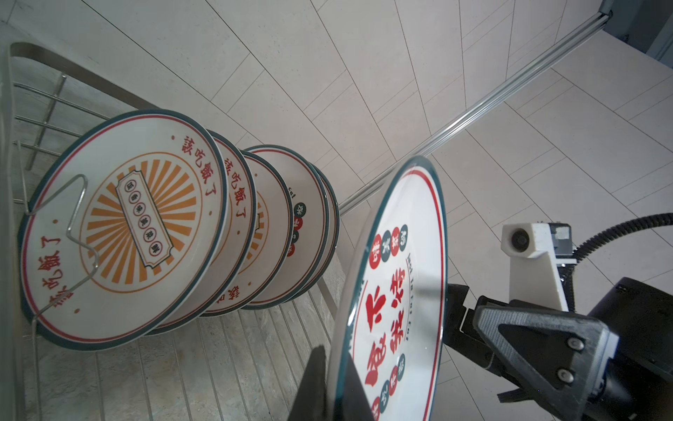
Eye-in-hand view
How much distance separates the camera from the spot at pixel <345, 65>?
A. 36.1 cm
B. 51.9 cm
B
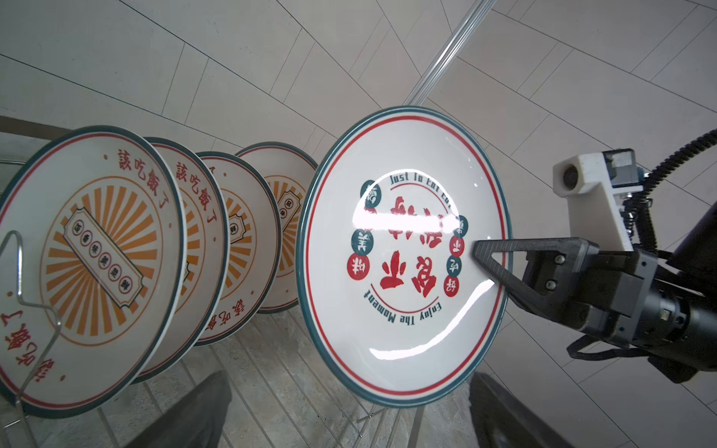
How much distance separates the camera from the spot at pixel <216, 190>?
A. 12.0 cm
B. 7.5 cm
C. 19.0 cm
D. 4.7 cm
C
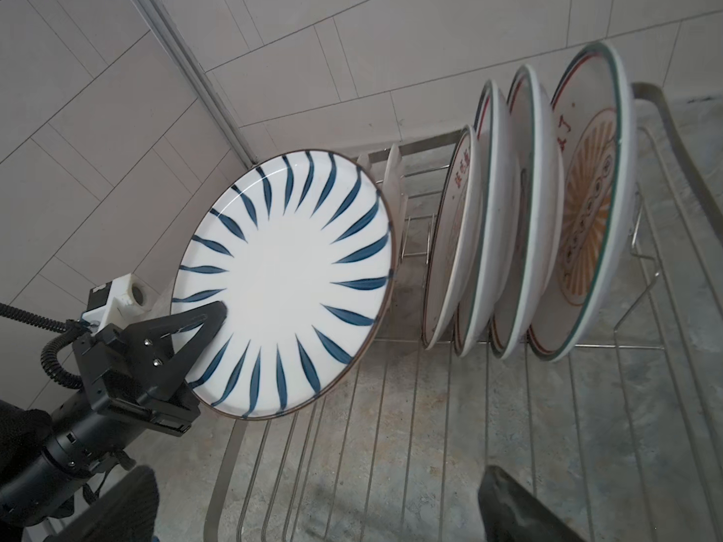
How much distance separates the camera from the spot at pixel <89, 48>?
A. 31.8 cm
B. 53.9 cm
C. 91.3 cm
B
